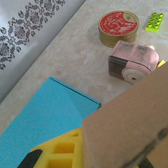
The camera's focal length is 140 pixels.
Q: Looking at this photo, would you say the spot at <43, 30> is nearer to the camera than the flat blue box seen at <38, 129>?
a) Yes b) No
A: b
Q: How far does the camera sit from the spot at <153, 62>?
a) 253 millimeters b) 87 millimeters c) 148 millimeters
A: a
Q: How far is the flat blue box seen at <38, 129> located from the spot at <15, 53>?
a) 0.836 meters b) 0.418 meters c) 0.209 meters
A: c
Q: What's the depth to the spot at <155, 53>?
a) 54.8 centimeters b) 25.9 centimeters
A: b
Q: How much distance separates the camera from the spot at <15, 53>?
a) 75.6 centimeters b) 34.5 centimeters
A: b
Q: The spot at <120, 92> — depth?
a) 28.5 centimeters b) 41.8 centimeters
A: a
